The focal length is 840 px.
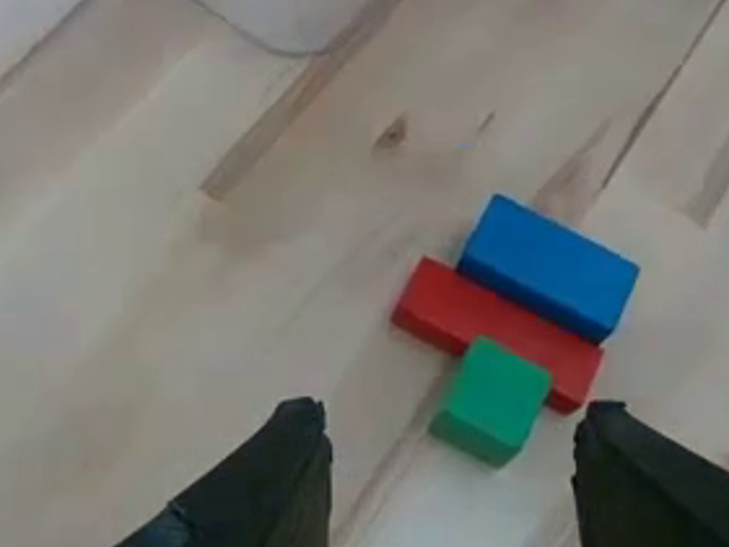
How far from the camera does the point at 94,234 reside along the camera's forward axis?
316 mm

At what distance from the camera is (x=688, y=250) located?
1.112ft

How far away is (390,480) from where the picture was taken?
0.953 feet

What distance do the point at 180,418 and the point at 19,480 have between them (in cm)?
5.6

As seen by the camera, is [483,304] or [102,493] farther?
[483,304]

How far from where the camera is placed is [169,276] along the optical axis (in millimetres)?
312

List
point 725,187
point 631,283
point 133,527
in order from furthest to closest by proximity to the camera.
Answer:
point 725,187 > point 631,283 > point 133,527

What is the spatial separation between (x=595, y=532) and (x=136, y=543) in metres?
0.053

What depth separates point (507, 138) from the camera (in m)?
0.352

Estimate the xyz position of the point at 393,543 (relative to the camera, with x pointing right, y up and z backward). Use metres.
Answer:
(0.010, -0.091, -0.282)

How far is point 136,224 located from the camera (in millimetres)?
319

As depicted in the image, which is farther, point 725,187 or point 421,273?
point 725,187

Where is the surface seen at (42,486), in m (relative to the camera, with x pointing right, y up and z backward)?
(-0.107, -0.071, -0.279)

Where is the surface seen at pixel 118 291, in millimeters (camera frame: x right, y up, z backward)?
(-90, -7, -308)

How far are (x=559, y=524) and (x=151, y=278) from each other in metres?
0.171

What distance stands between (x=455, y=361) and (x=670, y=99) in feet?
0.525

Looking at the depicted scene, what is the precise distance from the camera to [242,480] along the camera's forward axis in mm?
80

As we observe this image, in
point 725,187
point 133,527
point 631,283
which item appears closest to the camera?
point 133,527

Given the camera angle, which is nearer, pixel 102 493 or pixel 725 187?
pixel 102 493

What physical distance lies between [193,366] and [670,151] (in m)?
0.218

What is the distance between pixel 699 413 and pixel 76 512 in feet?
0.738

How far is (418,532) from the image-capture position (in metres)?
0.284

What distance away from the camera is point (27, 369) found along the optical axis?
0.294 meters
